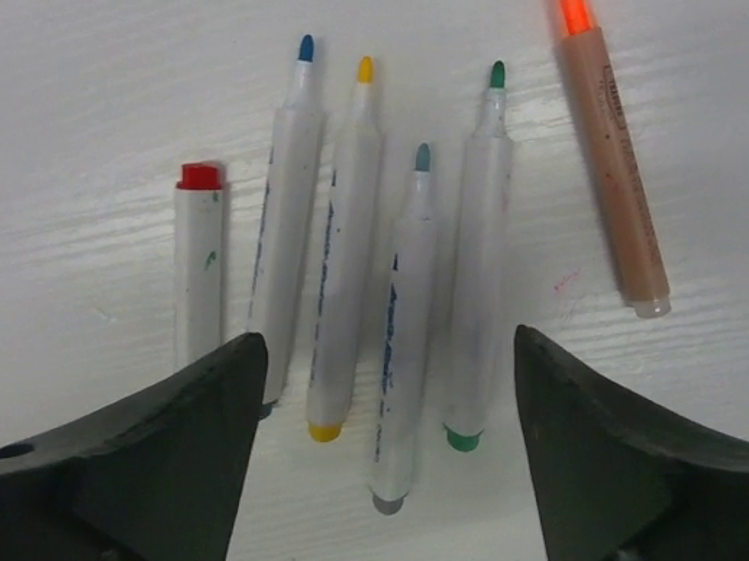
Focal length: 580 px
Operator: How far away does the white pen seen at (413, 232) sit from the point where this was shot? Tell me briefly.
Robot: Close to 0.165 meters.
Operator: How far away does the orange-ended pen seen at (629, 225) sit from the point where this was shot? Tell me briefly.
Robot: Close to 0.159 meters.
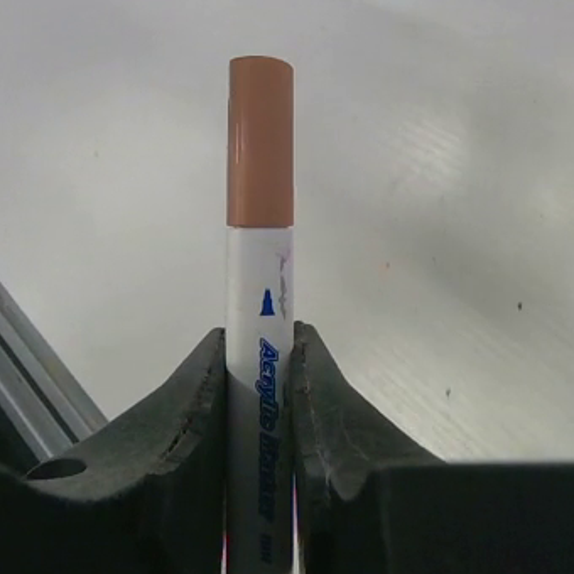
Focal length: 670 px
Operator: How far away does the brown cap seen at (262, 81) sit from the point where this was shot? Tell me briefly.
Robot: Close to 0.121 meters.
